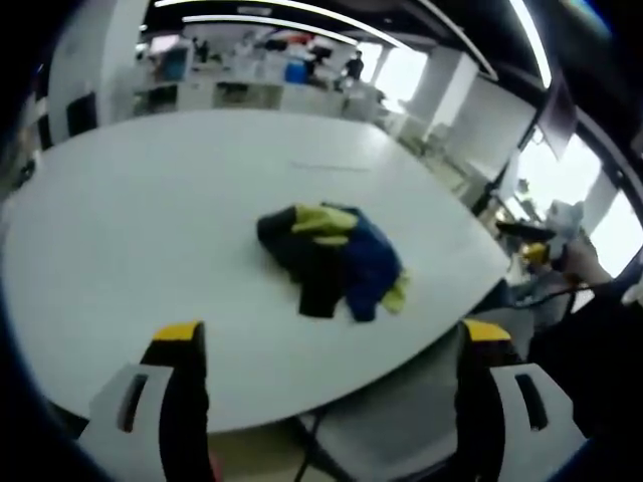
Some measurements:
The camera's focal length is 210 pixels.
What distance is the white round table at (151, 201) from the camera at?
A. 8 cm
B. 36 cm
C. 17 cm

B.

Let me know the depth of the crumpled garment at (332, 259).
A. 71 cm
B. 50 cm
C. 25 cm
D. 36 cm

D.

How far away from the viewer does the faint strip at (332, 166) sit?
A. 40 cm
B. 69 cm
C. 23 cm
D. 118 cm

B.

